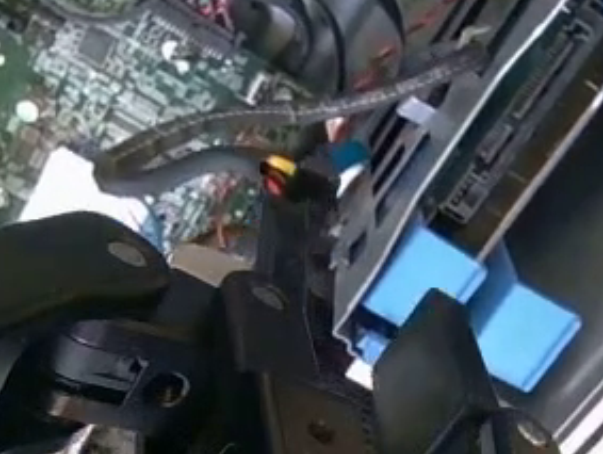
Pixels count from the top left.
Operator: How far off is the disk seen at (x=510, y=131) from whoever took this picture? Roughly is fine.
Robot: Roughly 20 centimetres.
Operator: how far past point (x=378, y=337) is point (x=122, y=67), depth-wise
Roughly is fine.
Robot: Roughly 12 centimetres.
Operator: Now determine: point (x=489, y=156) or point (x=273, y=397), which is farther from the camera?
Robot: Point (x=489, y=156).
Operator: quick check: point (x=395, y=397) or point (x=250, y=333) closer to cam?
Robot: Point (x=250, y=333).
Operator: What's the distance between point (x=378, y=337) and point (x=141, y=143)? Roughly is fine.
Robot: Roughly 8 centimetres.
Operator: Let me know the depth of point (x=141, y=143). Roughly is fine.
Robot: Roughly 20 centimetres.
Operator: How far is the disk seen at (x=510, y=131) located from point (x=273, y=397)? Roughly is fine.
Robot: Roughly 13 centimetres.
